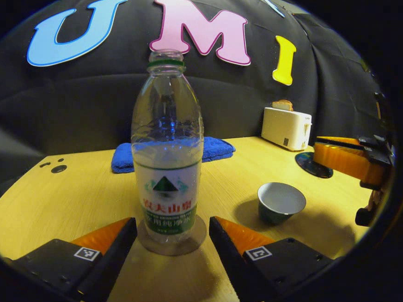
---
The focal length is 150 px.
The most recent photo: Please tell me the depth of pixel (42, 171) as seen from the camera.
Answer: 232 mm
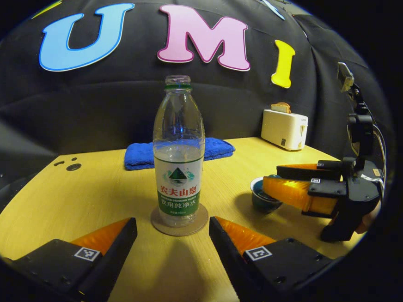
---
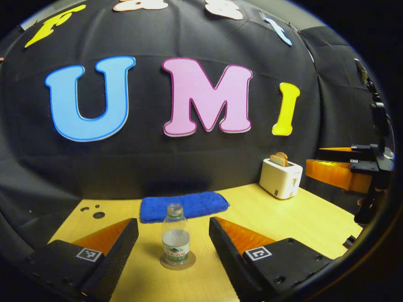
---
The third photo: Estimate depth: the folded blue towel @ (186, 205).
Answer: 537 mm
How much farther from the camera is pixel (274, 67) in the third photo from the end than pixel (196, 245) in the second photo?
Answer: 301 mm
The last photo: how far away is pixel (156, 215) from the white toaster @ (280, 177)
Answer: 537 mm
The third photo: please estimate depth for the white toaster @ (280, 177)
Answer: 578 mm
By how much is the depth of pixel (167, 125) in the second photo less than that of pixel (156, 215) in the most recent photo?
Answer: 309 mm
